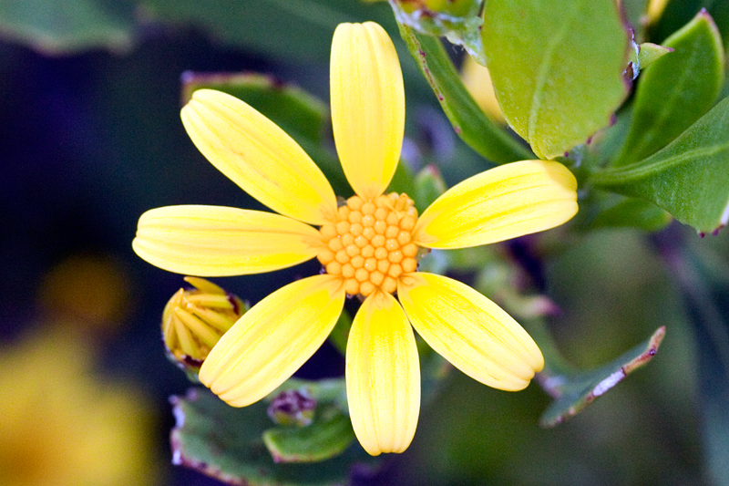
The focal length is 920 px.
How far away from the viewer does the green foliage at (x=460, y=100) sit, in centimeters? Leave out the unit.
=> 8.2
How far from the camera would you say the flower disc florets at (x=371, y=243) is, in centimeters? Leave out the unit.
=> 8.6
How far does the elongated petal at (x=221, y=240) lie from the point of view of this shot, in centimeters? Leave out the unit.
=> 8.0
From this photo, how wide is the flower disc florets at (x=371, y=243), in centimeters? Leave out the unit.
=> 0.9
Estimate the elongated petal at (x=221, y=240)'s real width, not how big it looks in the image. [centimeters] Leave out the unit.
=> 0.6
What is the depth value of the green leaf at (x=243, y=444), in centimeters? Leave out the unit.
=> 9.5
